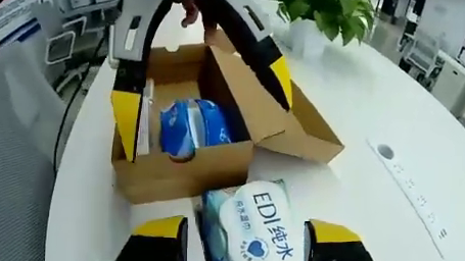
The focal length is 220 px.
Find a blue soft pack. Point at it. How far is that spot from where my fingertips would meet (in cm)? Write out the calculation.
Where the fingertips would meet: pixel (264, 208), depth ≈ 12.8 cm
Blue soft pack: pixel (193, 123), depth ≈ 27.5 cm
Ahead = object depth − fingertip depth = 27.5 − 12.8 = 14.7 cm
Right of the fingertips ≈ -8.0 cm
Down from the fingertips ≈ -5.1 cm
Distance = √(ahead² + right² + down²) = √(14.7² + (-8.0)² + (-5.1)²) = 17.5 cm
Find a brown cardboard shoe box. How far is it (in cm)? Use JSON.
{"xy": [196, 71], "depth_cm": 46.2}
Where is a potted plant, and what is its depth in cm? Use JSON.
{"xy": [325, 6], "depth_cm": 53.8}
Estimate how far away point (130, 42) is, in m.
0.123
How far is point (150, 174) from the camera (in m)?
0.209
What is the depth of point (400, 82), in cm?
68.4
